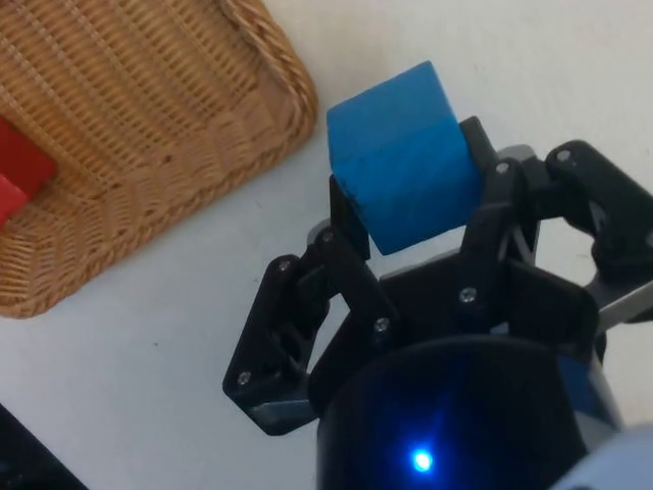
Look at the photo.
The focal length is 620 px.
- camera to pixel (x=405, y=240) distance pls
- 0.218 m
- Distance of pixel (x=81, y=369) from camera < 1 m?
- yes
